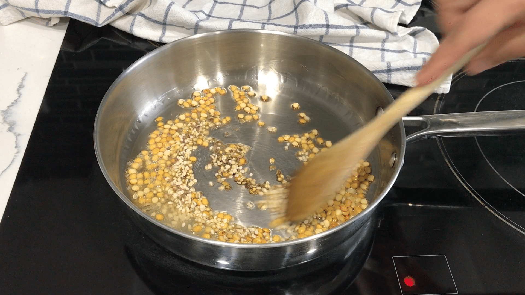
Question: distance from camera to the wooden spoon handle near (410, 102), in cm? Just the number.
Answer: 48.8

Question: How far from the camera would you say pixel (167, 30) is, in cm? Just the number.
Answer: 72.9

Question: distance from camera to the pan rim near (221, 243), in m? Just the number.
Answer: 0.457

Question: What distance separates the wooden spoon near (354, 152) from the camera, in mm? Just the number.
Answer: 507

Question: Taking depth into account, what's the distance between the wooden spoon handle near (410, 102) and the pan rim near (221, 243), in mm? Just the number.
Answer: 191

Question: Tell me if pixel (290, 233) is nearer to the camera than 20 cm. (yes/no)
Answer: No.

